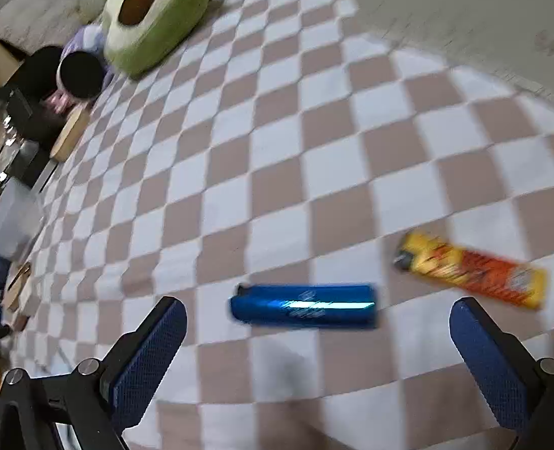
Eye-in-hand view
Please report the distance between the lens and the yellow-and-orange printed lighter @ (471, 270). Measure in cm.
12.4
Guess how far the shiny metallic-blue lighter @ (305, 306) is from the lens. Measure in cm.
15.4
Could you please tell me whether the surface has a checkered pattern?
Yes, it does.
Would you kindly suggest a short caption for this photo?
Gripper above items on checkered fabric
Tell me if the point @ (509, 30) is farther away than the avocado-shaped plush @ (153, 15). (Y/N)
N.
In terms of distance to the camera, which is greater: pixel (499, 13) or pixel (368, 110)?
pixel (368, 110)
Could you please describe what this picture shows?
Two dark gripper fingers frame a shiny blue cylindrical object on brown-and-white checkered fabric, with a red-and-yellow patterned object to the right and a green plush at the top.
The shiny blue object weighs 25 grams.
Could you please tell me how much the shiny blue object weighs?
25 grams
